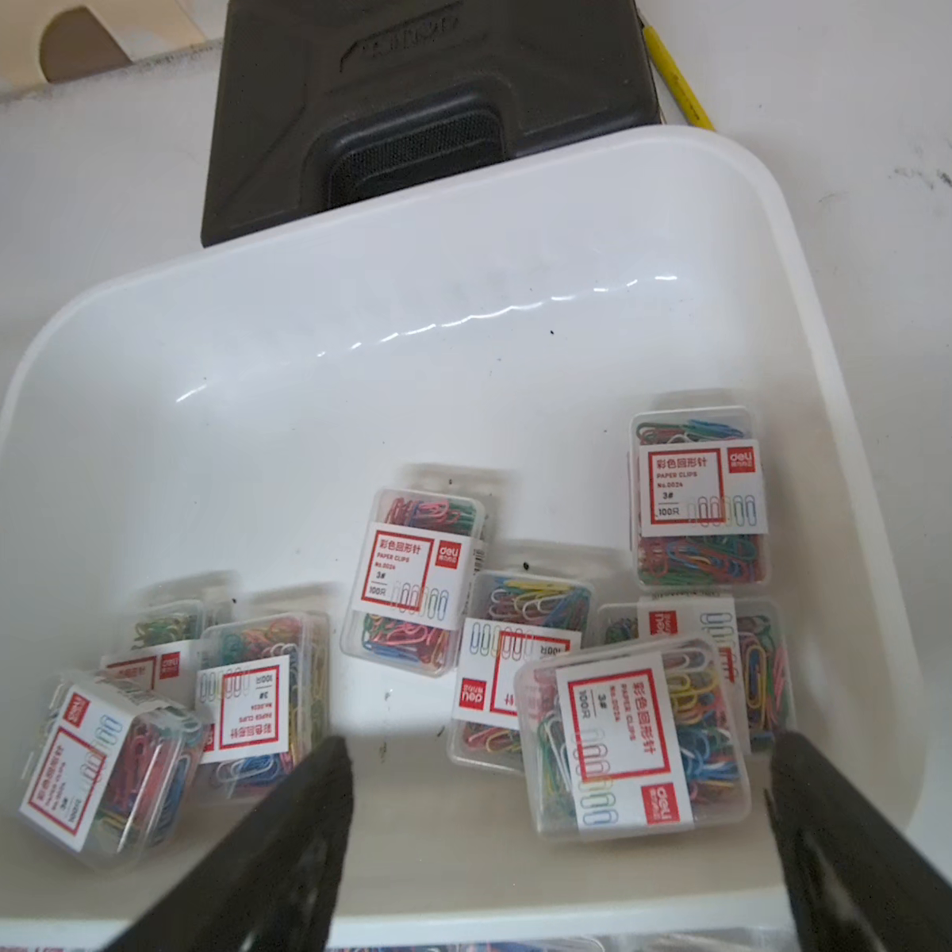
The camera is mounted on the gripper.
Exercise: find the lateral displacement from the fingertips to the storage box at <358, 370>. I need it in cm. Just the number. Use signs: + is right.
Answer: -11.0
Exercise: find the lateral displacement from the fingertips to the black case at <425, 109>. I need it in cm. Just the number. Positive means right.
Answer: -6.6
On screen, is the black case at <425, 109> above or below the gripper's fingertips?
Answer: above
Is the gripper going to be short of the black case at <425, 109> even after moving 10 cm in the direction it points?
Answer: yes
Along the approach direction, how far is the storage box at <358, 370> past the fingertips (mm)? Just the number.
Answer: 218
